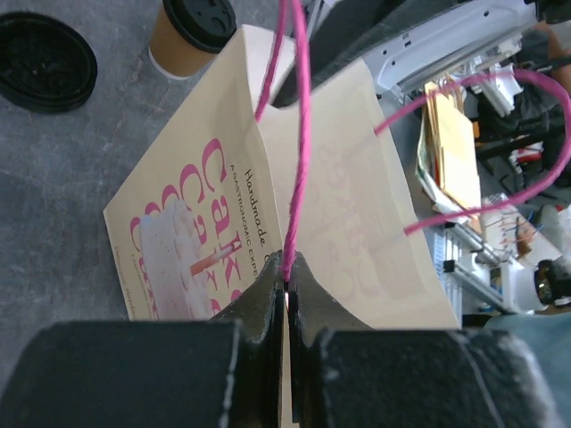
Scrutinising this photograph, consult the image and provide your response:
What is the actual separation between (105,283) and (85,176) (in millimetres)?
112

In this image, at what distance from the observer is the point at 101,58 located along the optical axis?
40.1 cm

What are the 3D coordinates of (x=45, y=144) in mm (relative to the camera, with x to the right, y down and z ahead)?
(-244, -70, 345)

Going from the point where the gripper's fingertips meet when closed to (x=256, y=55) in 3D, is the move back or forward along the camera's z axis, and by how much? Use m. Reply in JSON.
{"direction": "forward", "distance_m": 0.025}

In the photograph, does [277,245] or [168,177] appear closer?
[277,245]

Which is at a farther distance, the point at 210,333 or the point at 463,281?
the point at 463,281

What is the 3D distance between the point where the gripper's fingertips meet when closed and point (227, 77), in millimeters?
98

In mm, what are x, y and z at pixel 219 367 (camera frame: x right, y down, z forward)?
(-6, 14, 31)

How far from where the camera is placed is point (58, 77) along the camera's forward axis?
0.341m

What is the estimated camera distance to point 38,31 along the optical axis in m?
0.333

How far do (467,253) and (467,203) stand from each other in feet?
0.511

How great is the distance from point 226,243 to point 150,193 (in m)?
0.103

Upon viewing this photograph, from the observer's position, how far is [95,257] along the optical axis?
0.351 m

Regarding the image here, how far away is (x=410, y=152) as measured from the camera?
816mm

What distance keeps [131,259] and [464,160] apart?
82.0cm

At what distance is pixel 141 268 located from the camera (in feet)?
0.947

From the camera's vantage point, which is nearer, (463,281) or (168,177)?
(168,177)

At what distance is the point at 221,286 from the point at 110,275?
226 millimetres

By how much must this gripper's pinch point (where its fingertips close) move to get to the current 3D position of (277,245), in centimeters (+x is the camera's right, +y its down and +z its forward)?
(-0.4, -0.6, -0.1)

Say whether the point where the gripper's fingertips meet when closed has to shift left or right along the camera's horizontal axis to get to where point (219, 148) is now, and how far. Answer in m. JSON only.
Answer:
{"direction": "left", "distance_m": 0.035}

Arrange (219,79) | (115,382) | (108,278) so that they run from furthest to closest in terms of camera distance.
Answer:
(108,278), (219,79), (115,382)

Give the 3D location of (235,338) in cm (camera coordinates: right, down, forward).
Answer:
(-0.5, 1.2, 3.4)

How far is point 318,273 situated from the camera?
229 millimetres

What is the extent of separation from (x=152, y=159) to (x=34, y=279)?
18.1 cm

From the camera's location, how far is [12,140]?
32.8 cm

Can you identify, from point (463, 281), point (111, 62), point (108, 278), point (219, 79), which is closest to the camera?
point (219, 79)

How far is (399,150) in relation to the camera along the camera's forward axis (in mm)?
786
